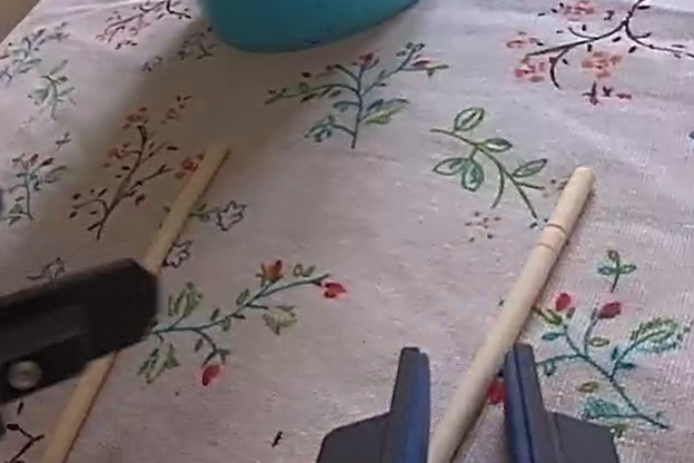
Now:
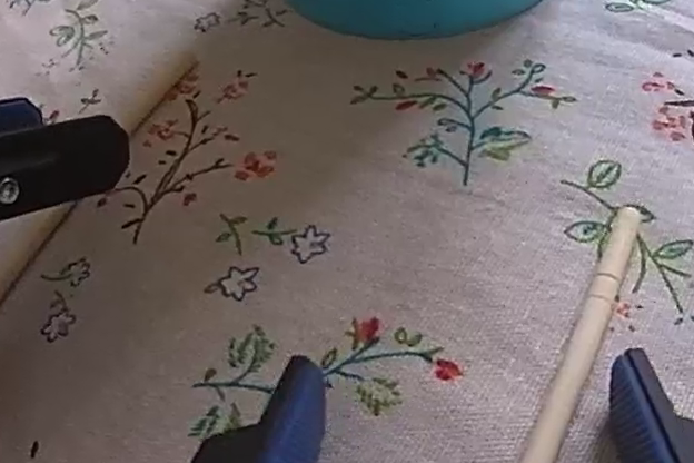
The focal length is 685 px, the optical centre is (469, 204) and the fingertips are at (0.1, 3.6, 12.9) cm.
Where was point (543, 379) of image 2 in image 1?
[412, 288]
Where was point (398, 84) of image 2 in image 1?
[303, 82]
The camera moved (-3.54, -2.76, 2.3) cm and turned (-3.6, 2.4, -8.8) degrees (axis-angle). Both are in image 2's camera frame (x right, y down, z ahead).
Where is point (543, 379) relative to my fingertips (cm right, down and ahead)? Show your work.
Same point in image 1: (412, 288)
Lens distortion: small
Corrected for the turn = (412, 288) rotated by (3.6, -2.4, 8.8) degrees = (375, 233)
Shift in x = 375 - 543 = -168 px
Pixels from centre = 375 - 469 = -94 px
Depth = (focal length * move right - pixels from centre * move ahead) / shift = (685 * (-3.54) - (-94) * 2.3) / (-168) = (-2424.9 - (-216.2)) / (-168) = -2208.7 / (-168) = 13.1 cm
Right of the camera = (x - centre x) * depth / focal length = (543 - 469) * 13.1 / 685 = 1.4 cm
Down from the camera = (y - centre y) * depth / focal length = (379 - 204) * 13.1 / 685 = 3.3 cm
Offset = (right, down, depth) - fingertips = (1.4, 3.3, 13.1) - (0.1, 3.6, 12.9) = (1.3, -0.3, 0.2) cm
Would closing now pinch that exact spot? yes
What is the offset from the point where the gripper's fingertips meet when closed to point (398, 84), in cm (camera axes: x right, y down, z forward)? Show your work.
Same point in image 1: (303, 82)
Lens distortion: small
Corrected for the turn = (303, 82) rotated by (3.6, -2.4, 8.8) degrees = (294, 9)
Shift in x = 294 - 398 = -104 px
Pixels from centre = 294 - 469 = -175 px
Depth = (focal length * move right - pixels from centre * move ahead) / shift = (685 * (-3.54) - (-175) * 2.3) / (-104) = (-2424.9 - (-402.5)) / (-104) = -2022.4 / (-104) = 19.4 cm
Right of the camera = (x - centre x) * depth / focal length = (398 - 469) * 19.4 / 685 = -2.0 cm
Down from the camera = (y - centre y) * depth / focal length = (84 - 204) * 19.4 / 685 = -3.4 cm
Offset = (right, down, depth) - fingertips = (-2.0, -3.4, 19.4) - (0.1, 3.6, 12.9) = (-2.1, -7.0, 6.5) cm
Would closing now pinch that exact spot? no
